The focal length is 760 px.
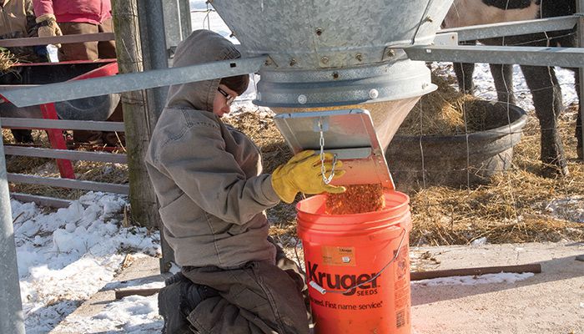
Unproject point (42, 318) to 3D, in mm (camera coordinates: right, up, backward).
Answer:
(-1237, -752, -3779)

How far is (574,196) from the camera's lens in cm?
485

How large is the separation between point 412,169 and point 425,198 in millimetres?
247

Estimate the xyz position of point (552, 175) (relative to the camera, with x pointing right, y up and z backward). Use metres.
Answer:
(1.81, -0.06, -5.30)

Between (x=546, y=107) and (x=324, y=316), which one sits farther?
(x=546, y=107)

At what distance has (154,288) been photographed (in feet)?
11.5

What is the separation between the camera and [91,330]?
3.12m

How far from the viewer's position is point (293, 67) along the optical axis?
2191 mm

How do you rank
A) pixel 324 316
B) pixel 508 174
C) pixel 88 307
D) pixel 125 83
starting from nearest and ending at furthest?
pixel 125 83, pixel 324 316, pixel 88 307, pixel 508 174

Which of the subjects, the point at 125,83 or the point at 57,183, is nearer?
the point at 125,83

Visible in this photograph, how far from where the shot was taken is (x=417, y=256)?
3.69 metres

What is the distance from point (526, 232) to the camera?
4293 mm

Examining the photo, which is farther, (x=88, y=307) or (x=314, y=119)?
(x=88, y=307)

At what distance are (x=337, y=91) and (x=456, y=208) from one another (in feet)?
9.50

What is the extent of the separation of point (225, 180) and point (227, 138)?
307 mm

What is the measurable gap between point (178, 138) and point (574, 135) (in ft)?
14.6

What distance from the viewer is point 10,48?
25.8 feet

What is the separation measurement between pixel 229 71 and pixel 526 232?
8.79 ft

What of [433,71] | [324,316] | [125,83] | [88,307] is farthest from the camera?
[433,71]

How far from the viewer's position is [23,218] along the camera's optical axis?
5.98 m

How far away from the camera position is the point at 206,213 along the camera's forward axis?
261cm

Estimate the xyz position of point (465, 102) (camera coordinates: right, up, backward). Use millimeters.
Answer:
(1370, 512, -6023)

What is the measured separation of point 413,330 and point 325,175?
36.0 inches
